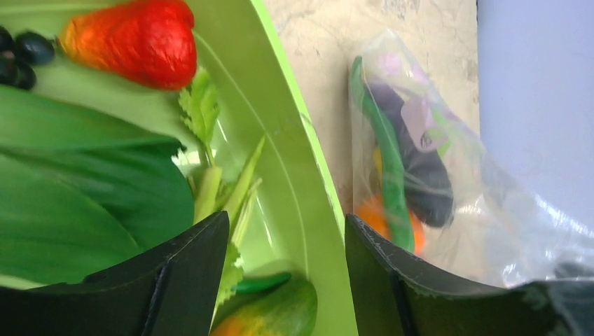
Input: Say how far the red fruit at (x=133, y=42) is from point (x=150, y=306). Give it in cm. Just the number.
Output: 15.7
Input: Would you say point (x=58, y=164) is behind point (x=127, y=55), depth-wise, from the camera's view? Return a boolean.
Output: False
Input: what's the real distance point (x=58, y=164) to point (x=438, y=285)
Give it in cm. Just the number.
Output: 14.8
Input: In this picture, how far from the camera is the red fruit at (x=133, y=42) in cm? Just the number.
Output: 17.0
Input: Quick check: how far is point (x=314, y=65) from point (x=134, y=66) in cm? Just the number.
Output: 19.3
